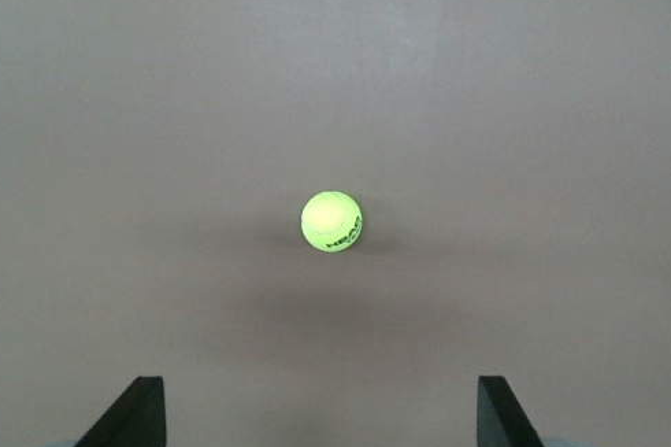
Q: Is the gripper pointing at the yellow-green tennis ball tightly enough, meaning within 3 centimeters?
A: Yep
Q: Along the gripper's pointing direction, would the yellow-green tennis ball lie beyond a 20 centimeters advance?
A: Yep
